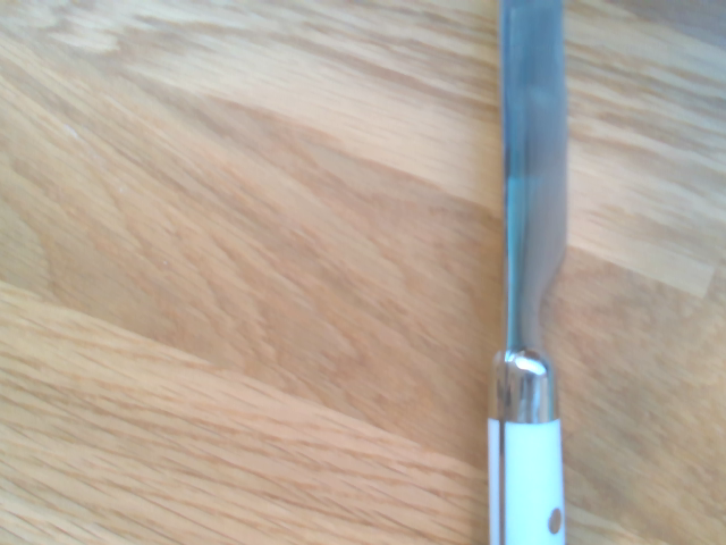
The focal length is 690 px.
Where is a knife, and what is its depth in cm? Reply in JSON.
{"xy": [542, 135], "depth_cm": 14.0}
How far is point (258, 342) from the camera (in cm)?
14.3
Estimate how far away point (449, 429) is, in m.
0.14
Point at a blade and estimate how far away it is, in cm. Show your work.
Pixel: (530, 23)
Endpoints: (505, 174), (565, 173)
Size in pixels = sqrt((565 - 505)**2 + (174 - 173)**2) = 60 px
Actual size ~ 1.2 cm
Depth = focal length * actual size / size in pixels = 690 * 1.2 / 60 = 13.8 cm
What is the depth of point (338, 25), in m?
0.14
